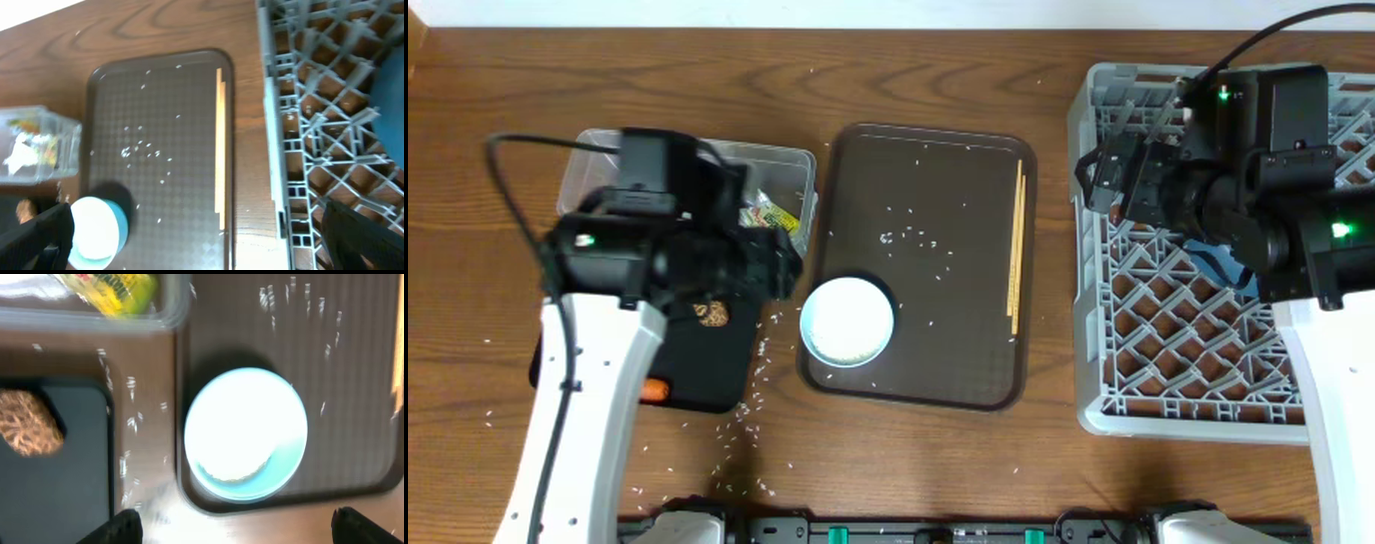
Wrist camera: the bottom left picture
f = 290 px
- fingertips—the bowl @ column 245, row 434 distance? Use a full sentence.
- The separation between the fingertips and the bowl @ column 245, row 434 measures 8.3 inches.
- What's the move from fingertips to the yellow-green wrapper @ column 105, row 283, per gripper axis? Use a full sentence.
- The TCP reaches the yellow-green wrapper @ column 105, row 283 after a tool-frame translation of 4.6 inches left, 2.6 inches up and 8.3 inches forward.
